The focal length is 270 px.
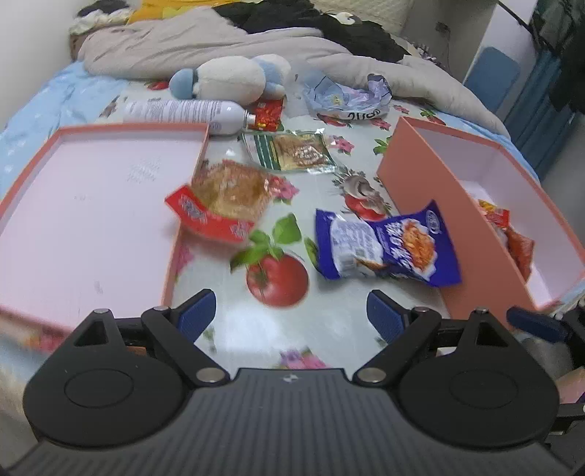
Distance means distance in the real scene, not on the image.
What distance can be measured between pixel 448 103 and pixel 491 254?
75.6 cm

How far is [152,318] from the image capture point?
0.083 meters

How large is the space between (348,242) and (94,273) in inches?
11.82

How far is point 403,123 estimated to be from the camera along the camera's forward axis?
375 mm

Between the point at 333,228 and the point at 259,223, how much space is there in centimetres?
9.4

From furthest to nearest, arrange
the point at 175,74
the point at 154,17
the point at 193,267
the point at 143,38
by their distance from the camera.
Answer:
the point at 154,17 → the point at 143,38 → the point at 175,74 → the point at 193,267

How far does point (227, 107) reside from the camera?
414 millimetres

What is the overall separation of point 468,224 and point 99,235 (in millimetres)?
441

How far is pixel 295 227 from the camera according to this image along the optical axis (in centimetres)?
34.9

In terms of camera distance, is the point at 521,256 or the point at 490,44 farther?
the point at 490,44

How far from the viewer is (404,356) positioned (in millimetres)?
65

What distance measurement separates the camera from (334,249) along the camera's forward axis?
0.318m

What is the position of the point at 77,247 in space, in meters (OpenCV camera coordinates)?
(-0.264, 0.021, 0.258)

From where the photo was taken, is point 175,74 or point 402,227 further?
point 175,74

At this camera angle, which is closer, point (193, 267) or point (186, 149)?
point (193, 267)

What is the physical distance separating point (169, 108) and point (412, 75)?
2.389ft

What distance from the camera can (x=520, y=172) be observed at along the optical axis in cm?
41.6

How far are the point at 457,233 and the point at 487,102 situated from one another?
1.777 meters

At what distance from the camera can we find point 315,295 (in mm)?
292

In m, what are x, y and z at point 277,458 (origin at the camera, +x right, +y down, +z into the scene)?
(-0.003, 0.038, 0.034)

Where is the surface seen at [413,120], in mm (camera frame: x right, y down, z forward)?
(196, -179, 391)

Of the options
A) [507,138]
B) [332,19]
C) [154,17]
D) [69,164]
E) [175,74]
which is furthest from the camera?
[154,17]

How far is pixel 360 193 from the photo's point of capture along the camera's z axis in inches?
16.68
